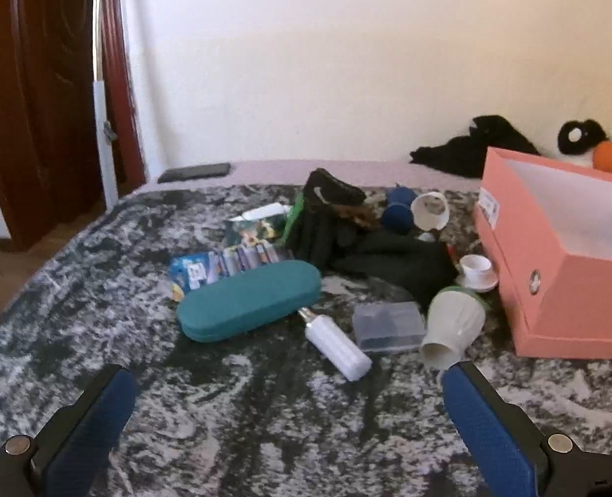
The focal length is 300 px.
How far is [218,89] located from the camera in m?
0.85

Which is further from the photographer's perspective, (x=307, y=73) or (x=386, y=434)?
(x=307, y=73)

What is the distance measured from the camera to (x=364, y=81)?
787 millimetres

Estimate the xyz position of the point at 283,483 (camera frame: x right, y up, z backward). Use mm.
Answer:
(-15, -196, -208)

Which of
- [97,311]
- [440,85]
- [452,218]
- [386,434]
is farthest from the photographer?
[440,85]

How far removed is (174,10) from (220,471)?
112.0 centimetres

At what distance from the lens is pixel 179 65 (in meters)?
0.82

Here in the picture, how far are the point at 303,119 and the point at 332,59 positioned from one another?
0.20 meters

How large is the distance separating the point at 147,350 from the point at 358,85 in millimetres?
823

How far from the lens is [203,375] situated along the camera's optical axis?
302mm

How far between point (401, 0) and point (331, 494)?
1.02 meters

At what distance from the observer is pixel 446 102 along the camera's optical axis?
2.542ft

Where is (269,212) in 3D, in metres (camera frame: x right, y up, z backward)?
(-0.061, 0.061, -0.520)

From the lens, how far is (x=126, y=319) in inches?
14.30

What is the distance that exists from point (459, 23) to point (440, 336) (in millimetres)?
870

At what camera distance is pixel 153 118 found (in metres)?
0.92

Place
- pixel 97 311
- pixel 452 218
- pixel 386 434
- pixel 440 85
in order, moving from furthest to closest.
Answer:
1. pixel 440 85
2. pixel 452 218
3. pixel 97 311
4. pixel 386 434

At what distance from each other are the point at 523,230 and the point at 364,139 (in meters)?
0.65

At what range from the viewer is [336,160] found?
0.92m

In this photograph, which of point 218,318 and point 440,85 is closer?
point 218,318

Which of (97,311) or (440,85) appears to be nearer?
(97,311)

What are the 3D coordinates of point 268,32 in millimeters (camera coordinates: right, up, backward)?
(-95, 621, -745)

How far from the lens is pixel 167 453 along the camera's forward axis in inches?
8.65
